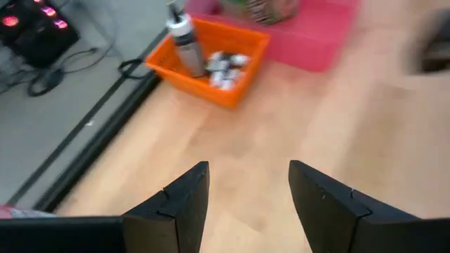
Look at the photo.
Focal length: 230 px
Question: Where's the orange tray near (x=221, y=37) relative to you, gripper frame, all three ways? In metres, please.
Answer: 0.020 metres to the left; 0.069 metres up; 0.292 metres forward

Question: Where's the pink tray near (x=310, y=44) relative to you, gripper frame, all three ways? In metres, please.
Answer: 0.100 metres to the right; 0.058 metres up; 0.226 metres forward

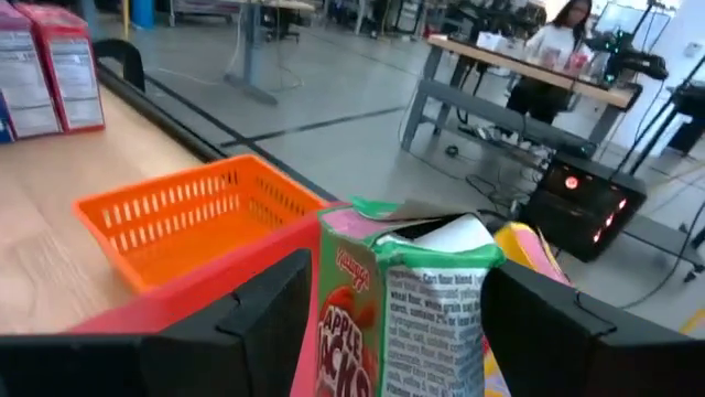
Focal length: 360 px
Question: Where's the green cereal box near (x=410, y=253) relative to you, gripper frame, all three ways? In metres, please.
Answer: 0.002 metres to the right; 0.017 metres up; 0.025 metres back

